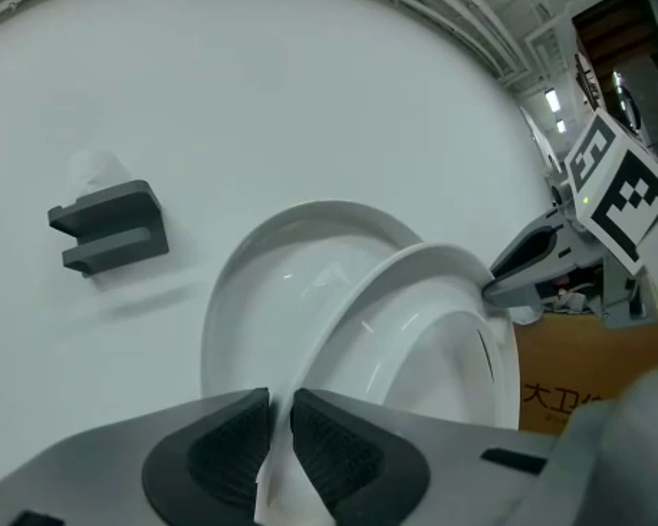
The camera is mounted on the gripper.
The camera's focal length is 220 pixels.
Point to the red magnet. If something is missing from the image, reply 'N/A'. N/A
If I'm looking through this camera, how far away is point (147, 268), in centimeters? about 28.3 centimeters
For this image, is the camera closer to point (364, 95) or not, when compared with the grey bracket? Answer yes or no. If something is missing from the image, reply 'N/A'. no
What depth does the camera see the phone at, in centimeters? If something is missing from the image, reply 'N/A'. N/A
